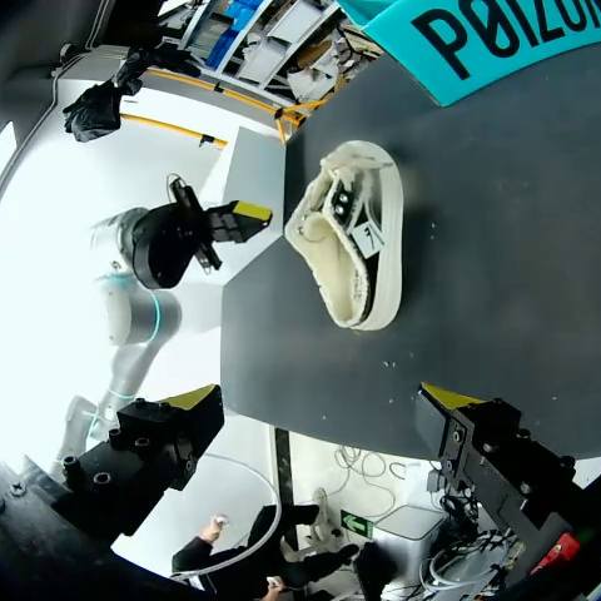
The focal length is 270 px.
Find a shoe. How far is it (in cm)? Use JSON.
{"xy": [346, 224], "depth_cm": 26.7}
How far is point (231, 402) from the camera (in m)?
0.664
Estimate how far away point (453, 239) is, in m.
0.242
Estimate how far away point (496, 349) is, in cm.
19.4
